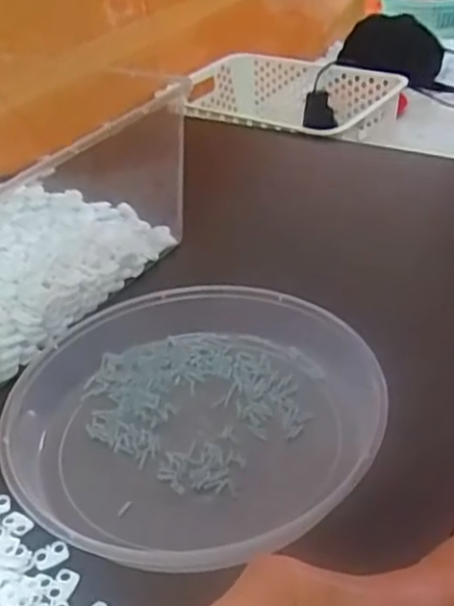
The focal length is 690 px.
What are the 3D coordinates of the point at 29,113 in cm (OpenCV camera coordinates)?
(-23.1, -22.1, 83.6)

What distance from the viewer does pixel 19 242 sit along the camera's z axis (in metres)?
0.619

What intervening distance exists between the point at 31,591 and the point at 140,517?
71mm

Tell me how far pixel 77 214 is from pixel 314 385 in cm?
31.8

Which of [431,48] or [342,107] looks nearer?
[342,107]

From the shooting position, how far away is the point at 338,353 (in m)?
0.474

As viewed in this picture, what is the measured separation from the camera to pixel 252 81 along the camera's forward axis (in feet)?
3.638

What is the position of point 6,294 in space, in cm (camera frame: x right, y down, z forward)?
(-17.1, -0.6, 54.7)

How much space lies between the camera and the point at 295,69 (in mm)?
1071

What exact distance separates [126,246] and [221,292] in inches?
4.83

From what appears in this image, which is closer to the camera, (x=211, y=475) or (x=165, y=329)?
(x=211, y=475)

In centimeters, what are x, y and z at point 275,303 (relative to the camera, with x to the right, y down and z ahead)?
(3.7, 0.1, 51.4)

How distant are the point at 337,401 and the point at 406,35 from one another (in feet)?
3.330

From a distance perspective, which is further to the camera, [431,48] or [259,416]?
[431,48]

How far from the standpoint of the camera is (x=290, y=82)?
109.1 cm

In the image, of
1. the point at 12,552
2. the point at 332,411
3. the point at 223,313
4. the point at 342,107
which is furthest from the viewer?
the point at 342,107

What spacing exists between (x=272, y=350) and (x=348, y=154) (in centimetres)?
38.1

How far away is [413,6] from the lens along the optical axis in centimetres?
133.8

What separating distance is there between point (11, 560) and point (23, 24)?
0.619m

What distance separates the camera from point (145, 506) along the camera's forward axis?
0.408 meters

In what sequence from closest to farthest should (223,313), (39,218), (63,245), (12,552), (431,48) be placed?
1. (12,552)
2. (223,313)
3. (63,245)
4. (39,218)
5. (431,48)

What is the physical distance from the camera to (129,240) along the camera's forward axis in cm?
61.6

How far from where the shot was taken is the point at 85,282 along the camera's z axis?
56.2cm
